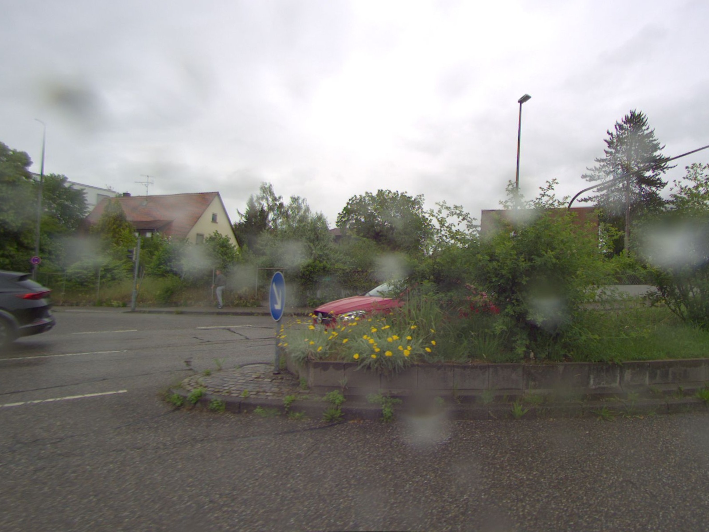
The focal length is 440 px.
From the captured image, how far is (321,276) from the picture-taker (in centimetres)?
2016

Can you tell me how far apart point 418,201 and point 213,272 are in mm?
49237

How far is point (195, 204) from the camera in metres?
47.7

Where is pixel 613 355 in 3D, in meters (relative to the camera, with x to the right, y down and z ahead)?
(3.10, 1.03, 5.05)

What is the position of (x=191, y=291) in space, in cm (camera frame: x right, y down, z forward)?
(-802, 122, 2195)

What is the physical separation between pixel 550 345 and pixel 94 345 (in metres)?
8.24

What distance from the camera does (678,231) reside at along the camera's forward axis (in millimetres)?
6776

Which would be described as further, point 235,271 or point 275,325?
point 235,271

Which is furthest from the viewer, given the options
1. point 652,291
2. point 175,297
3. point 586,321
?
point 175,297

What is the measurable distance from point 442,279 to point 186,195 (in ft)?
158

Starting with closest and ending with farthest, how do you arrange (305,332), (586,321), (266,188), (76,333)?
(305,332) → (586,321) → (76,333) → (266,188)

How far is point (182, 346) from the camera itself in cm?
850

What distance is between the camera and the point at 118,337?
31.9 feet

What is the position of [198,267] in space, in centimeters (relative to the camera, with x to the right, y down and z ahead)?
(-778, 9, 2227)

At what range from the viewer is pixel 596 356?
4.95m

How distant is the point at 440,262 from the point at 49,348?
23.9 ft

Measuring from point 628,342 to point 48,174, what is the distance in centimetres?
6184

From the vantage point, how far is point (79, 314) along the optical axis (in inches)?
348

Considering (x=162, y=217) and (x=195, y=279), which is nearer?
(x=195, y=279)

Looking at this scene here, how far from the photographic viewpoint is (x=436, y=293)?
6.34 m

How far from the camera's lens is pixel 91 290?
24867 millimetres

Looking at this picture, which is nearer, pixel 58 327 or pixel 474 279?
pixel 474 279

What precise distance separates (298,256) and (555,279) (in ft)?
53.3
